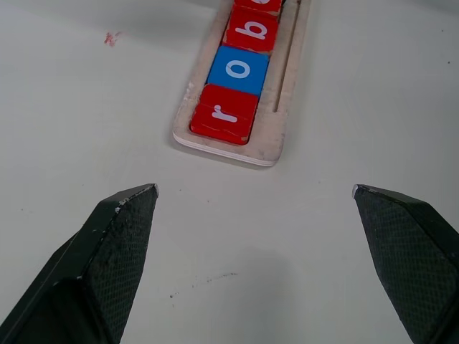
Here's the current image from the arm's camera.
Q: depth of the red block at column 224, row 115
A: 0.151 metres
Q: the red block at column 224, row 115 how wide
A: 0.031 metres
